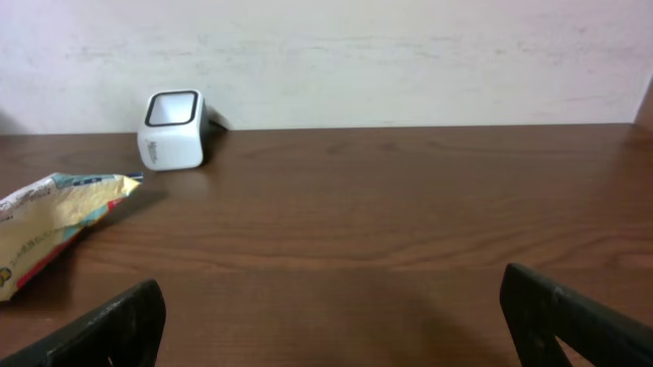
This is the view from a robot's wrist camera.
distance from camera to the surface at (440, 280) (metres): 0.30
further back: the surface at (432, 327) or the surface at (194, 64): surface at (194, 64)
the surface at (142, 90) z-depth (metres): 0.58
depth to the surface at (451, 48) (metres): 0.54
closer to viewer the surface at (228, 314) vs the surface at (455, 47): surface at (228, 314)
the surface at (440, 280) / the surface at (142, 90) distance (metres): 0.57
